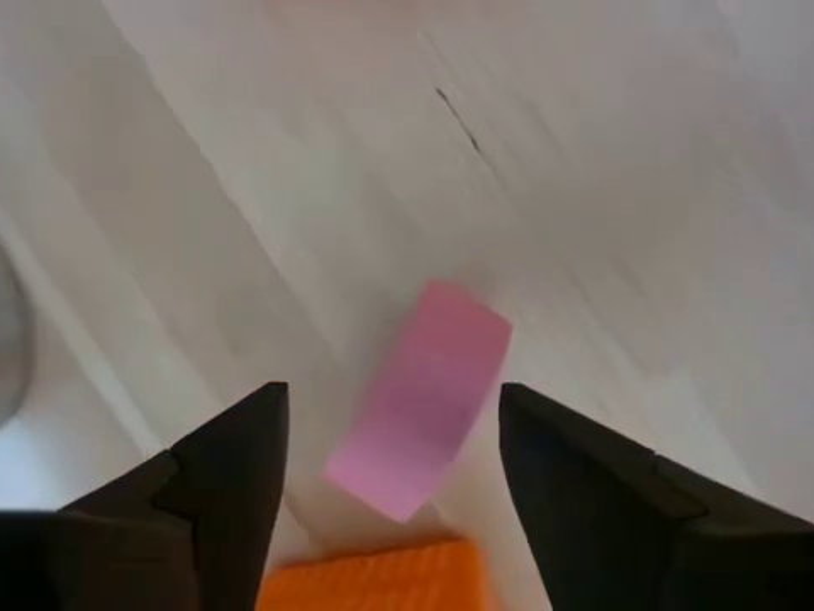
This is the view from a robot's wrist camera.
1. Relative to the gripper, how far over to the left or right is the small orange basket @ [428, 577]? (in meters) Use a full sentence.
The horizontal offset in the image from the tool tip to the small orange basket is 0.019 metres right.
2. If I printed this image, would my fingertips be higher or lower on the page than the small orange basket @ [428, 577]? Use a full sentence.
In the image, the fingertips appear higher than the small orange basket @ [428, 577].
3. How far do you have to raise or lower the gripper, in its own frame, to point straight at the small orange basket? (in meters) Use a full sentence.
Relative to where the jaws point in the wrist view, the small orange basket is 0.090 metres down.
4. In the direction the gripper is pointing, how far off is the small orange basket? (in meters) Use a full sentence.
In the pointing direction, the distance still to close between the jaws and the small orange basket is 0.044 metres.
